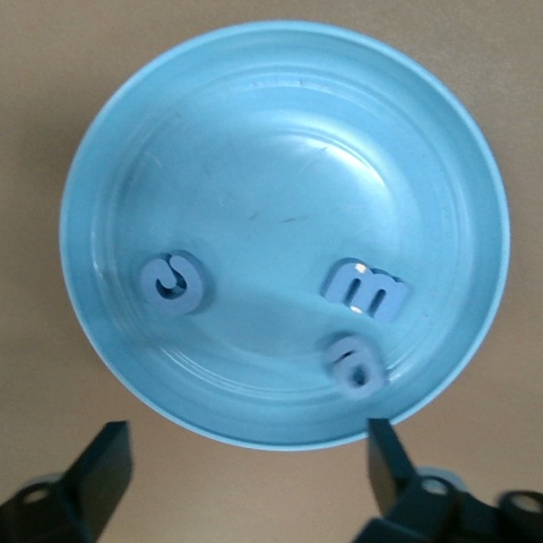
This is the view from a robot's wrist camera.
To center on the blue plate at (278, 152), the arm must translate right.
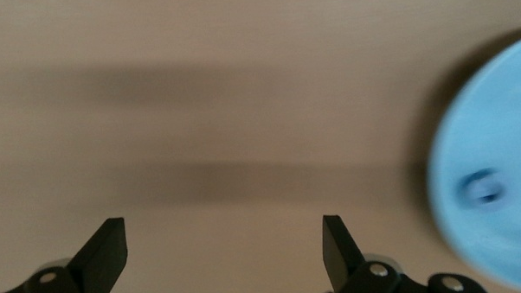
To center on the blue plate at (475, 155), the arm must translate right.
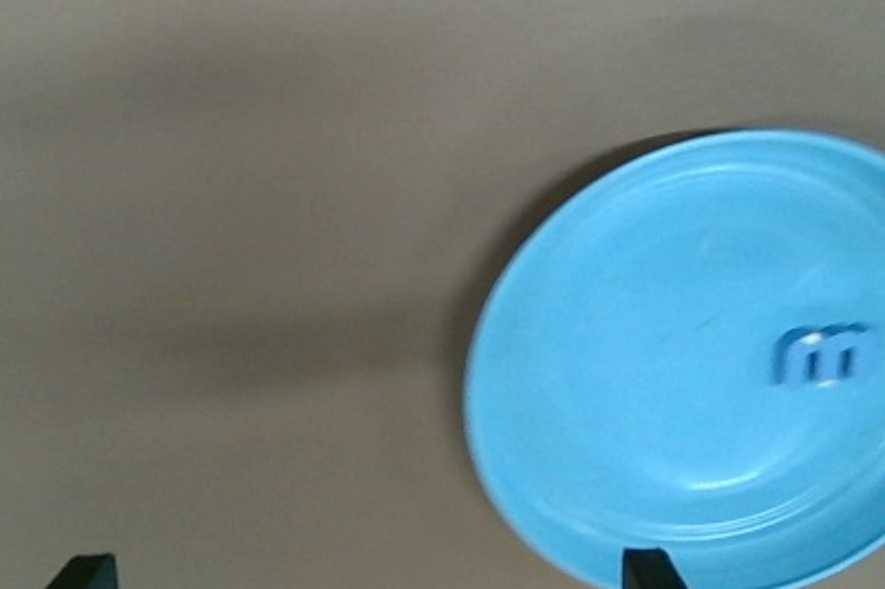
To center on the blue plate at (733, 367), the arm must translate right.
